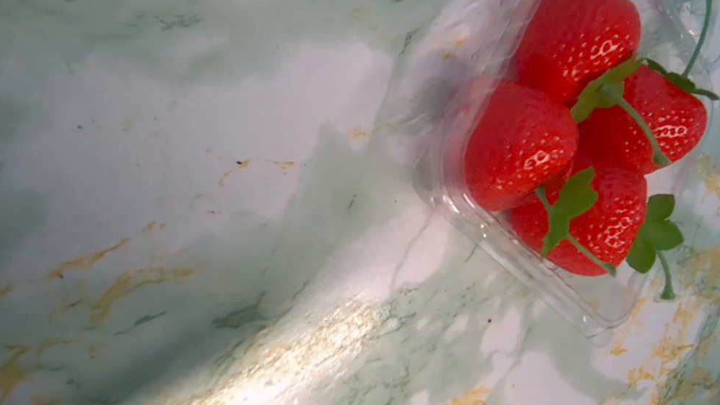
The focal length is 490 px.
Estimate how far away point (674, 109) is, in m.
0.16
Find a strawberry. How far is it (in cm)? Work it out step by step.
Pixel: (521, 146)
Endpoints: (472, 131), (560, 175)
Apparent size = sqrt((560 - 472)^2 + (175 - 131)^2) = 98 px
True size ≈ 2.9 cm
Depth = focal length * true size / apparent size = 490 * 2.9 / 98 = 14.5 cm
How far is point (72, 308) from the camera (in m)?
0.12
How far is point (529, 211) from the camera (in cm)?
16.1
